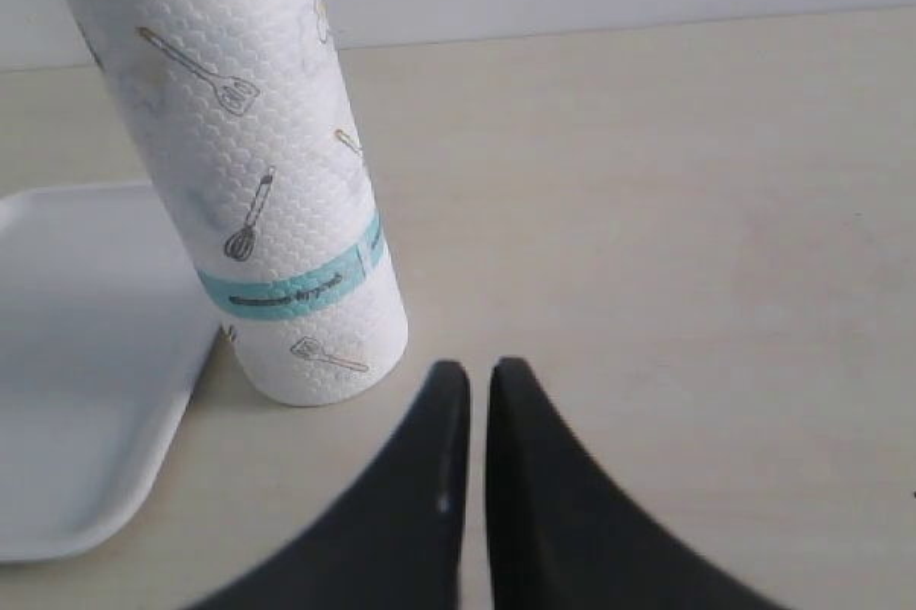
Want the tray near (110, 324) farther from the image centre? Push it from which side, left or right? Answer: right
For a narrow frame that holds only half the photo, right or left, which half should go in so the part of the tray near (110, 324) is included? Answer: left
